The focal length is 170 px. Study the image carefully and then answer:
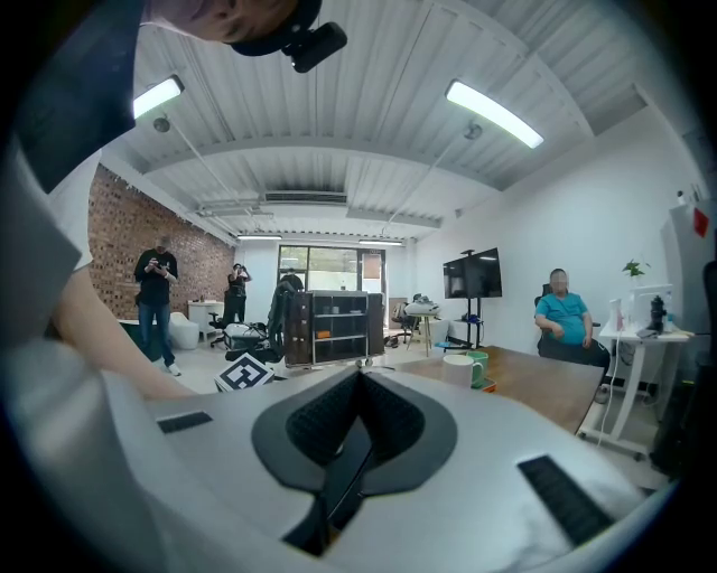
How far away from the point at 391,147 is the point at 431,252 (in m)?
2.814

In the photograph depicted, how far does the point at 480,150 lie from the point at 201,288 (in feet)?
19.285

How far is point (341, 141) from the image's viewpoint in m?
1.716

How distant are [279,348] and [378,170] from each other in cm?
281.7

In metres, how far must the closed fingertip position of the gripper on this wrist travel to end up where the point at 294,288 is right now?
1.994

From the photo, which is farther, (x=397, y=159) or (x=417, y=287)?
(x=417, y=287)

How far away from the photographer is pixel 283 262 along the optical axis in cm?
422.8

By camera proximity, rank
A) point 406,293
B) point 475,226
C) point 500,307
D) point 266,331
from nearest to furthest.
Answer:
1. point 266,331
2. point 500,307
3. point 475,226
4. point 406,293

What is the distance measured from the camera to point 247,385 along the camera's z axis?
0.208 metres

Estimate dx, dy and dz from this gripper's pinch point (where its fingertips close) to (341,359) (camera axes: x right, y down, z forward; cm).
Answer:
(-20.9, 90.6, 193.7)

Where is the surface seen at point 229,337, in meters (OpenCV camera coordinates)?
(-1.254, 0.514, 1.375)

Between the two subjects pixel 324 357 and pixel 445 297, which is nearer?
pixel 324 357

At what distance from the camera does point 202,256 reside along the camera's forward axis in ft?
10.371

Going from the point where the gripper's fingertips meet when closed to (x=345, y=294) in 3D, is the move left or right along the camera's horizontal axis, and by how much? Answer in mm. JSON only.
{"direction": "left", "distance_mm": 160}

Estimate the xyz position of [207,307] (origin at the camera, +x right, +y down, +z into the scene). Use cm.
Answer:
(-321.0, 48.3, 290.3)

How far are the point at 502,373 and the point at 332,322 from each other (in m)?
1.931

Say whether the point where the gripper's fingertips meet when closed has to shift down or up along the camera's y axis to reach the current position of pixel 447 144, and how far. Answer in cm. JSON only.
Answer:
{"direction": "up", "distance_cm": 190.3}

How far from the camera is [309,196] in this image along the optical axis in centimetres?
267.8

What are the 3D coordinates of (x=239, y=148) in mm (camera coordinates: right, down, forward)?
(-1485, -1708, 1505)

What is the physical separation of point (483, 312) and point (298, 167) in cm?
394.4

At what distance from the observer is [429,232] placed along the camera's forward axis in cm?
414.3

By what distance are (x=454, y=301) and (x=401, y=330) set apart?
4.543 ft

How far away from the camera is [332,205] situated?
282.4 centimetres

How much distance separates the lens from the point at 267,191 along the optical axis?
2.466m

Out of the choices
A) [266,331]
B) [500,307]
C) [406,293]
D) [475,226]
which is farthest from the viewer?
[406,293]

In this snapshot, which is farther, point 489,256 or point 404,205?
point 404,205

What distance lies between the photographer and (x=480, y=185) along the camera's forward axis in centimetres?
220.4
